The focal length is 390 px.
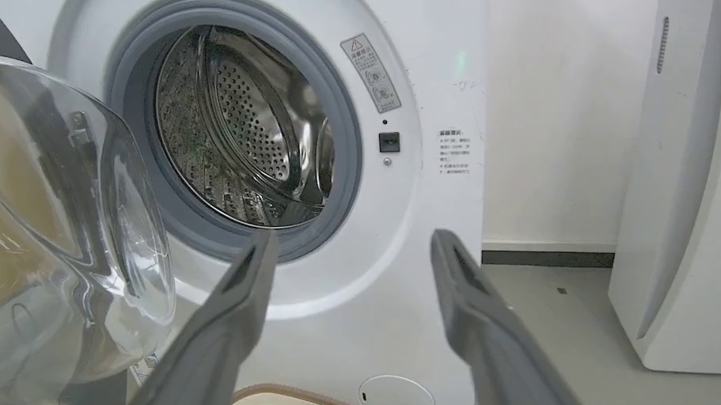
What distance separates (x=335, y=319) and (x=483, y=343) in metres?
0.47

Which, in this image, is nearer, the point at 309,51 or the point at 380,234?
the point at 309,51

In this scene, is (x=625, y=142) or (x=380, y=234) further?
(x=625, y=142)

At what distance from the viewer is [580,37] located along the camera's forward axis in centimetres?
77.5

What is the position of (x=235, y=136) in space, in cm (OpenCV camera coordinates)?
(-28.4, -15.0, 88.0)

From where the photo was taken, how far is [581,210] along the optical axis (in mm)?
903

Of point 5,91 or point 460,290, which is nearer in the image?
point 460,290

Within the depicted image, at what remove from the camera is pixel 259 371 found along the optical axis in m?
0.60

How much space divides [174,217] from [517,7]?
0.74 metres

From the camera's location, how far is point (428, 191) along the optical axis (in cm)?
41.9

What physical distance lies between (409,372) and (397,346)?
48 mm

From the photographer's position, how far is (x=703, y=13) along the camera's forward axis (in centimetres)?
47.2

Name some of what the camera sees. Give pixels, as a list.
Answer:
- door [0, 229]

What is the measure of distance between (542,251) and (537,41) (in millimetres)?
482

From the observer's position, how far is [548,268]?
978mm

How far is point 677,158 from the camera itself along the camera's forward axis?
1.807 feet

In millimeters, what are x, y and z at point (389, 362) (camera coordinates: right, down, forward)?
(41, 225, 536)

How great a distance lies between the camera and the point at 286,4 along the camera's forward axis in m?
0.39
